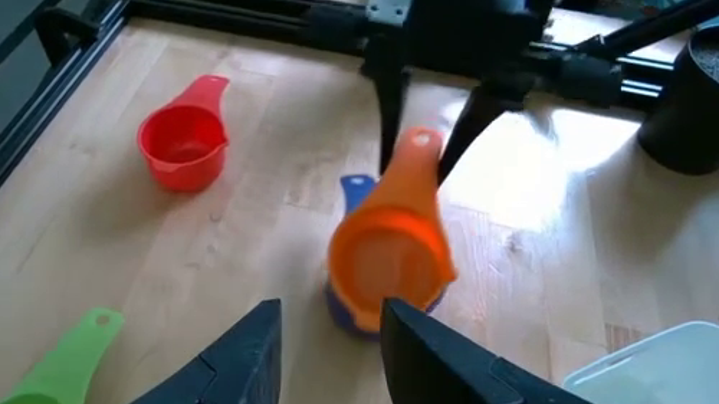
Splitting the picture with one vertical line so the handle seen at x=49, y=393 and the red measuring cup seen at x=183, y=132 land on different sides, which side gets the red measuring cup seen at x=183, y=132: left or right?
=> right
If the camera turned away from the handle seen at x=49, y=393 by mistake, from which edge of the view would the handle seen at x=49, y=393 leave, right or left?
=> left
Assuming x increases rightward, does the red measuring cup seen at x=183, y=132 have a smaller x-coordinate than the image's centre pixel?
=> yes
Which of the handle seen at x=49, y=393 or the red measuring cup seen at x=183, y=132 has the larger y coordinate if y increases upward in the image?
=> the red measuring cup
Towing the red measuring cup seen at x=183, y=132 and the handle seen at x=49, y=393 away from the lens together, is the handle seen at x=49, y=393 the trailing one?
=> yes
